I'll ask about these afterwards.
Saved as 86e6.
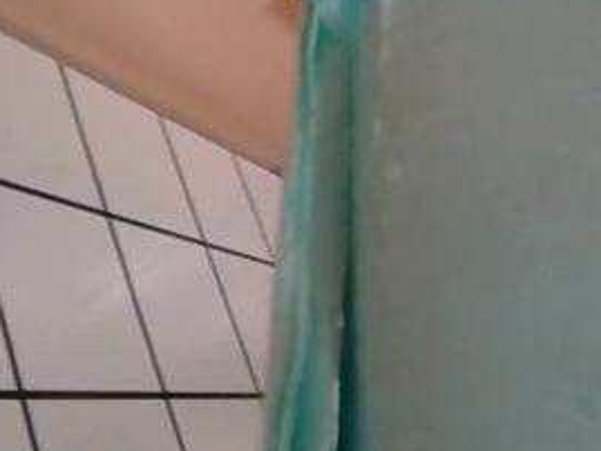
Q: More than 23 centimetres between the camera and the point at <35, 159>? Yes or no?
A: Yes.
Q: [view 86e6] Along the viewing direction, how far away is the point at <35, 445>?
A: Roughly 33.2 centimetres from the viewpoint.
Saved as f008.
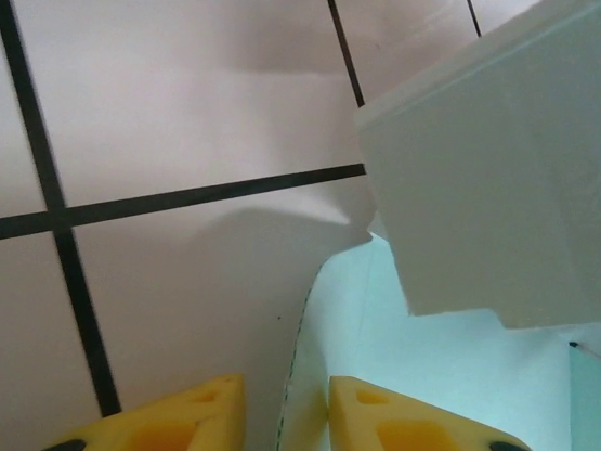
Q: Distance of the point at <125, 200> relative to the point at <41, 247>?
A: Straight line: 2.0 centimetres.
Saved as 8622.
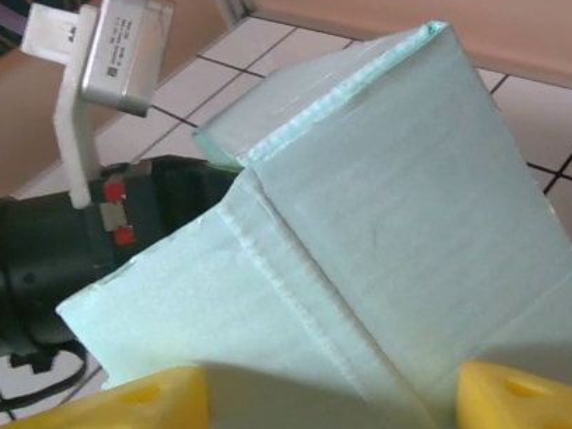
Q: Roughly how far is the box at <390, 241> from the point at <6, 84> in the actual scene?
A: Looks like 70.3 centimetres.
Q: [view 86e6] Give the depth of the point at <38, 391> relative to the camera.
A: 34.9 centimetres, roughly.
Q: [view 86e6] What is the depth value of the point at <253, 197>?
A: The point at <253, 197> sits about 66.7 centimetres away.
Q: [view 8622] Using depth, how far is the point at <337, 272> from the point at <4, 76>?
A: 69.9 centimetres or so.
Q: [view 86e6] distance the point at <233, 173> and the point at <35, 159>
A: Straight line: 24.3 centimetres.
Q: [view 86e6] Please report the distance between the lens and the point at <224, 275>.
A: Estimated at 55.5 centimetres.
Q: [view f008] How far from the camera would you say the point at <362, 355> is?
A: It's 12.0 centimetres away.
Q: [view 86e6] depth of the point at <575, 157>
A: The point at <575, 157> sits about 7.3 centimetres away.
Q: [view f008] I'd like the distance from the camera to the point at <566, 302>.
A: Its depth is about 7.6 centimetres.
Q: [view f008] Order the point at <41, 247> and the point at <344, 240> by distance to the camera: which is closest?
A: The point at <41, 247>, by the look of it.
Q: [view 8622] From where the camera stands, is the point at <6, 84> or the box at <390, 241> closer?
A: The box at <390, 241> is nearer.
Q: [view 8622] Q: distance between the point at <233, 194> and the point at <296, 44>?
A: Just about 63.4 centimetres.
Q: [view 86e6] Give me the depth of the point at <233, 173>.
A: 65.5 centimetres.
